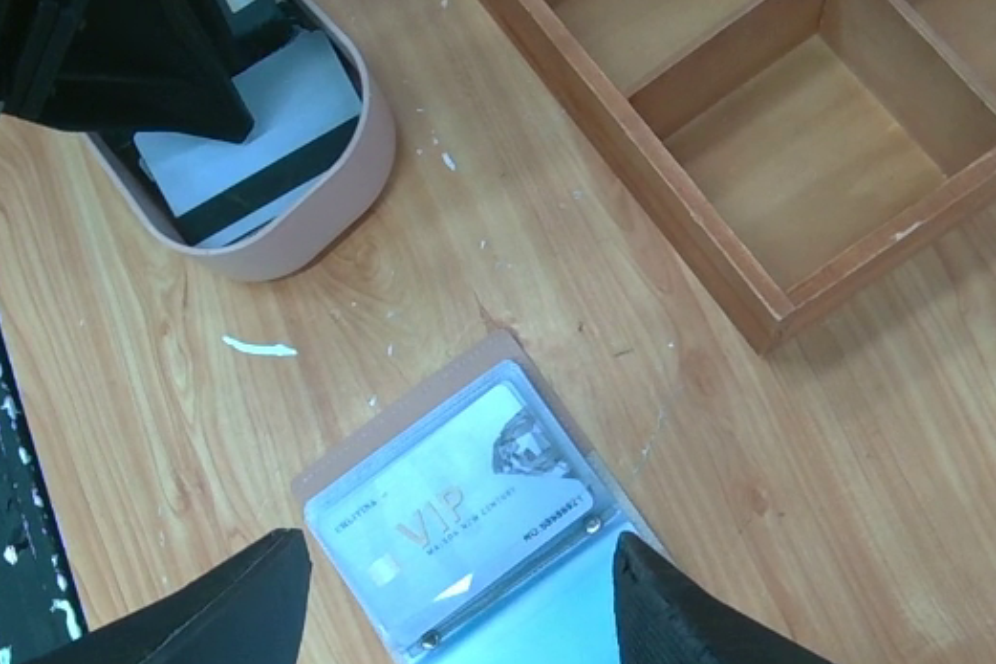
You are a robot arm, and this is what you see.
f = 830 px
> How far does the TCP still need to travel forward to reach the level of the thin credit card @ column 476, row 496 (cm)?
9.2
